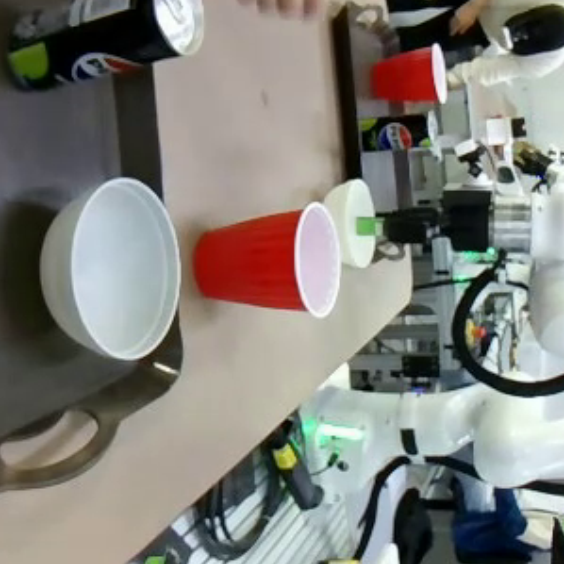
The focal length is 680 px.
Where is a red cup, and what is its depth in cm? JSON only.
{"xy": [278, 259], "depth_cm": 56.1}
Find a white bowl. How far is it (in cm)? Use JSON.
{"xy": [110, 253], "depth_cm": 47.0}
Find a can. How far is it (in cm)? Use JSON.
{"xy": [127, 27], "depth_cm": 35.1}
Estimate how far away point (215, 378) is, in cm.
65.2
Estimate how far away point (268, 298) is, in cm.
58.5
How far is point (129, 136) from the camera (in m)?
0.500
